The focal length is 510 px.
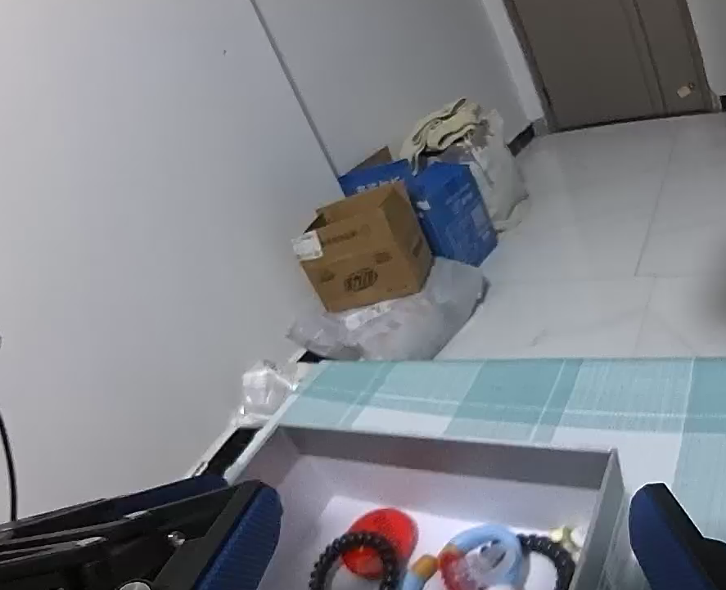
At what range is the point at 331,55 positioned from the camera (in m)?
1.390

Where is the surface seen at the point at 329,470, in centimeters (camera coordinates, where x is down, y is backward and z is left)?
(9.5, -26.6, 2.0)

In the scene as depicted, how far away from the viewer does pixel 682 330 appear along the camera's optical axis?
2.680 ft

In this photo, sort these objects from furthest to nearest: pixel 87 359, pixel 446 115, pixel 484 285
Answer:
pixel 446 115 → pixel 484 285 → pixel 87 359

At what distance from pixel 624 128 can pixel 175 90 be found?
6.091ft

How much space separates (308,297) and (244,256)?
0.217m

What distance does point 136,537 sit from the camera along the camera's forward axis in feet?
0.385

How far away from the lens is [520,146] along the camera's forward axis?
2263 millimetres

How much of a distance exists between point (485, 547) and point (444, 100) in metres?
1.839

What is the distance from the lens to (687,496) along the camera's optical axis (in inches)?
6.84

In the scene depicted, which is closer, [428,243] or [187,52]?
[187,52]

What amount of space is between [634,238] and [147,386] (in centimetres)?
121.5

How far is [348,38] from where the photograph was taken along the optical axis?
1.444 meters

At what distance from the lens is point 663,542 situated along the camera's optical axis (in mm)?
76

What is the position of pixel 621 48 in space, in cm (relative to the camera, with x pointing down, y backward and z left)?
(-115.3, -186.6, -109.2)

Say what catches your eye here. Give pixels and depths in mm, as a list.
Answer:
- red disc (382, 524): 238 mm
- open grey box (444, 447): 199 mm

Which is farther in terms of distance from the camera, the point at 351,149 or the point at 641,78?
the point at 641,78

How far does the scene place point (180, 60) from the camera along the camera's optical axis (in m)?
1.043
